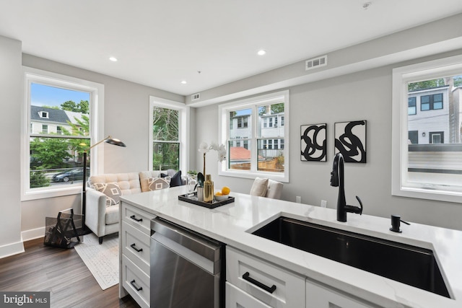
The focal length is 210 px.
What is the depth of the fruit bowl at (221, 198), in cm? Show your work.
Edges: (214, 198), (228, 198)
Physical size ≈ 12.1 cm
Size in pixels = 228 - 214 = 14 px
Distance from the camera = focal length * physical size / size in pixels = 210 * 12.1 / 14 = 181.5 cm
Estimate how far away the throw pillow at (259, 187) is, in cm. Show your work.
Edges: (259, 177), (257, 196)
Physical size ≈ 30.9 cm
Size in pixels = sqrt((259 - 257)^2 + (196 - 177)^2) = 19 px
Distance from the camera = focal length * physical size / size in pixels = 210 * 30.9 / 19 = 341.5 cm
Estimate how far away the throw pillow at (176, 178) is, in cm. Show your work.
Edges: (178, 170), (178, 186)
Physical size ≈ 29.6 cm
Size in pixels = 186 - 170 = 16 px
Distance from the camera = focal length * physical size / size in pixels = 210 * 29.6 / 16 = 388.5 cm
